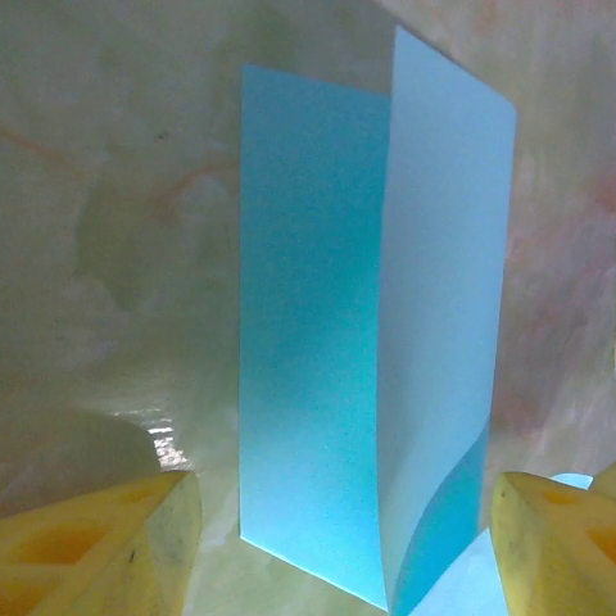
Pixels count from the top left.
How far apart are the fingertips and the paper at pixel x=334, y=343 (m)?
roughly 0.023 metres

